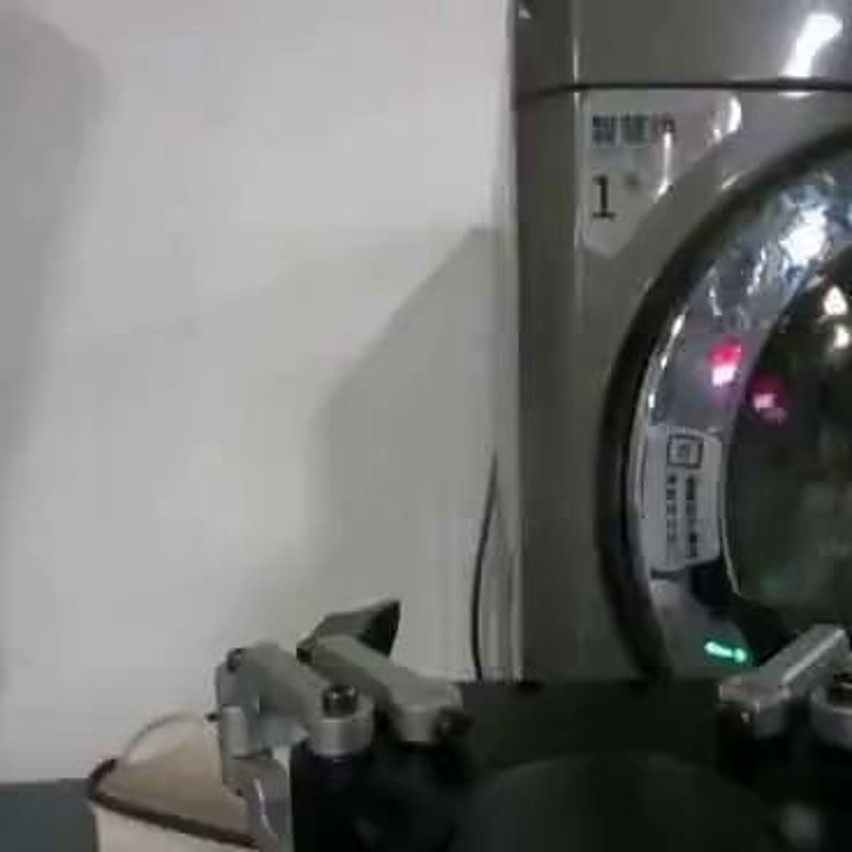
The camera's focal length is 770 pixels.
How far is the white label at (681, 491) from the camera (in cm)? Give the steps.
Actual size ≈ 10.1 cm
Endpoints: (679, 568), (683, 430)
Size in pixels = √((683 - 679)² + (568 - 430)²) = 138 px
Distance = focal length · actual size / size in pixels = 770 · 10.1 / 138 = 56.4 cm
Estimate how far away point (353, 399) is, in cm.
141.8
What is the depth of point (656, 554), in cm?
55.5
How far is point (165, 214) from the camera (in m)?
1.410
